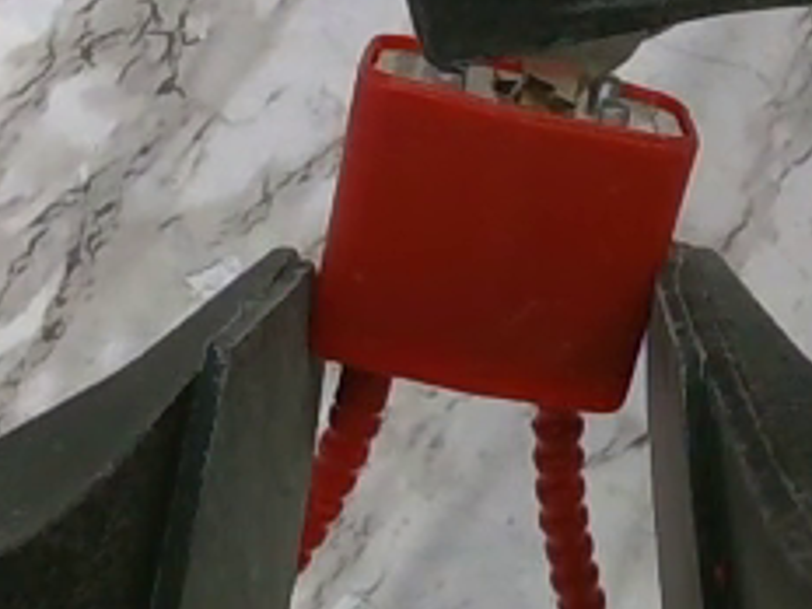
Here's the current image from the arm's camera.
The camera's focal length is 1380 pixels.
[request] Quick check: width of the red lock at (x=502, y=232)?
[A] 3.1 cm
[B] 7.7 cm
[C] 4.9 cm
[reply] A
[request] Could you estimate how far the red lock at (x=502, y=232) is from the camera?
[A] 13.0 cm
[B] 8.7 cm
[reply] A
